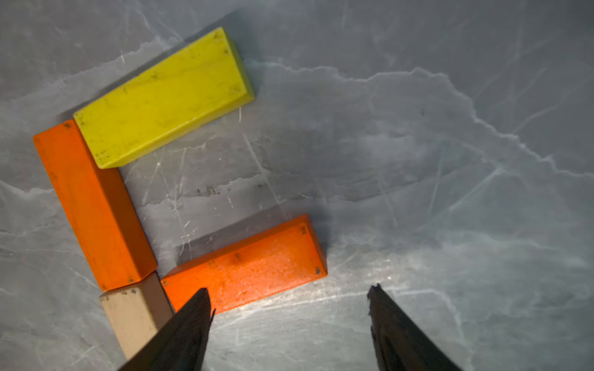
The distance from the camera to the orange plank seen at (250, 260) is 11.0 cm.
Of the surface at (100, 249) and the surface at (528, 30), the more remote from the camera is the surface at (100, 249).
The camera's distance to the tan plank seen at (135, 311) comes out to 12.3 cm.
